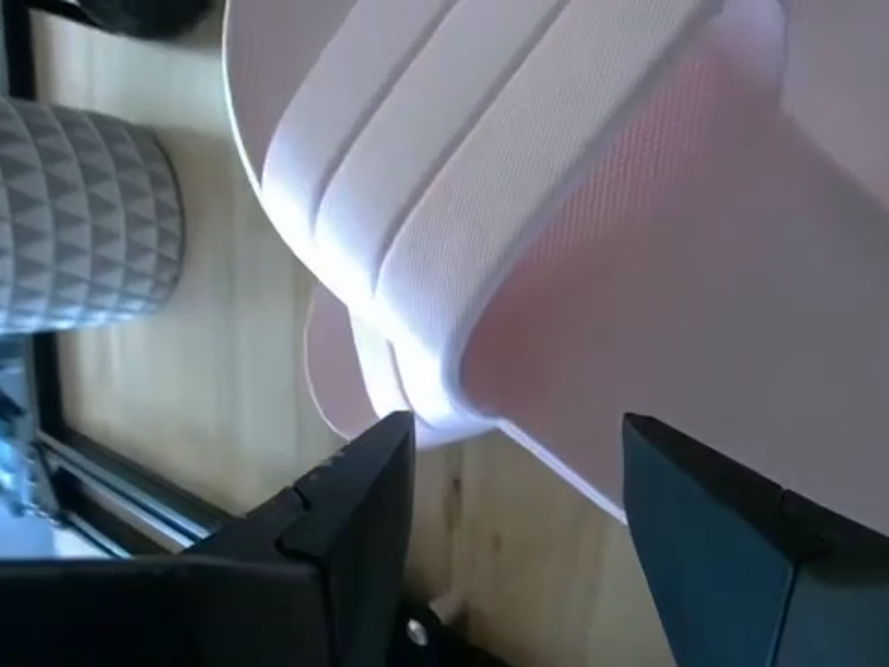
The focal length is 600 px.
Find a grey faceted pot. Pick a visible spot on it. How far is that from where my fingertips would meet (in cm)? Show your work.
Where the fingertips would meet: at (528, 444), depth ≈ 11.0 cm
Grey faceted pot: at (43, 215), depth ≈ 29.0 cm
Forward = object depth - fingertip depth = 29.0 - 11.0 = 18.0 cm
Right of the fingertips ≈ -21.9 cm
Down from the fingertips ≈ -7.9 cm
Total distance = sqrt(forward^2 + right^2 + down^2) = sqrt(18.0^2 + (-21.9)^2 + (-7.9)^2) = 29.4 cm
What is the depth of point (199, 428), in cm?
35.8
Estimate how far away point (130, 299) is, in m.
0.346
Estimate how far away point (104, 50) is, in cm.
37.6
